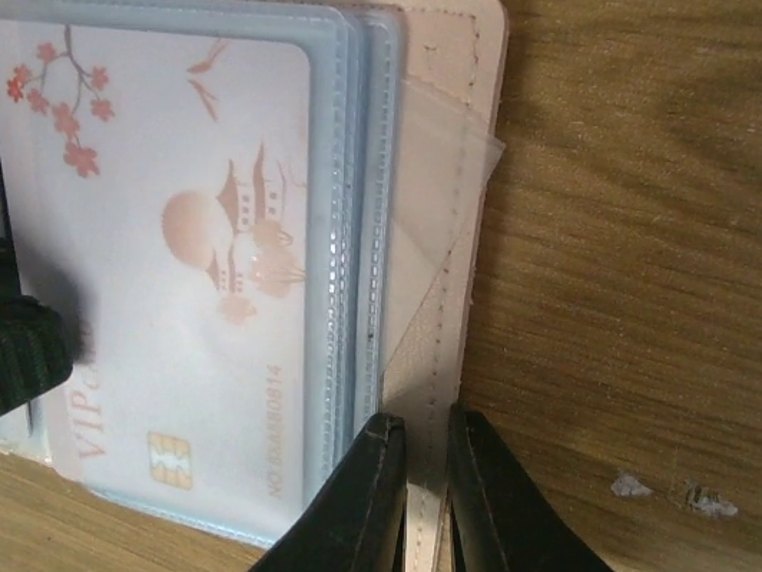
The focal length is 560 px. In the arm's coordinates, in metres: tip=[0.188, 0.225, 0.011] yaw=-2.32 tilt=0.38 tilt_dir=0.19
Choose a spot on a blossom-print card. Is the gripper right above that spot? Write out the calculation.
Blossom-print card: at (178, 251)
Going straight down, the gripper lands at: (427, 444)
Offset right in the image: about -0.038 m
Offset up in the image: about 0.034 m
Image right, in the arm's axes = (cos(yaw), sin(yaw)) = (cos(-2.32), sin(-2.32)) = (-0.681, -0.732)
Image up, in the arm's axes = (-sin(yaw), cos(yaw)) = (0.732, -0.681)
Move = offset right * image right + offset up * image up = -0.038 * (-0.681, -0.732) + 0.034 * (0.732, -0.681) = (0.051, 0.005) m
New position = tip + move = (0.188, 0.225) + (0.051, 0.005) = (0.239, 0.230) m
Length of the move = sqrt(0.051^2 + 0.005^2) = 0.051 m
Lined up (within 0.02 m)? 0.051 >= 0.02, so no
